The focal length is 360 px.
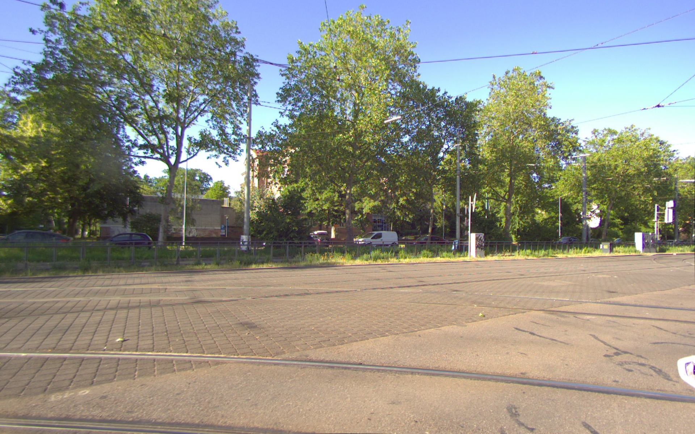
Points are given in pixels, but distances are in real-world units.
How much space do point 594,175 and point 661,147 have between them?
15.2 meters

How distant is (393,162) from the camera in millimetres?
29859

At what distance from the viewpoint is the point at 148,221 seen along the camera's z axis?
1377 inches

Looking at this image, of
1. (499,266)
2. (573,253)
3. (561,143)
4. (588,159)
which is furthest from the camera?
(588,159)

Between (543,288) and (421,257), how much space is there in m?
8.51

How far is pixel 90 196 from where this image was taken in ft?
115

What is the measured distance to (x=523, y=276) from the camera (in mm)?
11406

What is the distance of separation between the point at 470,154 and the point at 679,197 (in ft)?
186

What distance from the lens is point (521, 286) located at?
9066 mm

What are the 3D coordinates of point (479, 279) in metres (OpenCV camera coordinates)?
(3.70, 1.66, 10.24)

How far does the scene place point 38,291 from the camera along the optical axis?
24.1 ft

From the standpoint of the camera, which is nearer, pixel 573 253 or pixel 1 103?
pixel 573 253

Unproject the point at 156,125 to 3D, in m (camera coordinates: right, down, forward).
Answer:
(-11.97, -5.59, 21.99)

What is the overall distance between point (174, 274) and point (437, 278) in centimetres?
762

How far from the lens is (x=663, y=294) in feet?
27.4

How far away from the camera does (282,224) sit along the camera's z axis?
77.4 ft

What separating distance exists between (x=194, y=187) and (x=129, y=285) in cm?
4523

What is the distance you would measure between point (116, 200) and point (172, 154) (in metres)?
17.9

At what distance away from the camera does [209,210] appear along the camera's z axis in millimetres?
59053

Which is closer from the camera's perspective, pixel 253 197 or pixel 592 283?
pixel 592 283

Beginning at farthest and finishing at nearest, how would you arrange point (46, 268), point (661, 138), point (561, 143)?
point (661, 138) → point (561, 143) → point (46, 268)

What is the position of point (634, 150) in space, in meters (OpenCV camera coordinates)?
(36.04, -8.40, 45.19)

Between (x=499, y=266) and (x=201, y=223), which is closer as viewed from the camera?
(x=499, y=266)
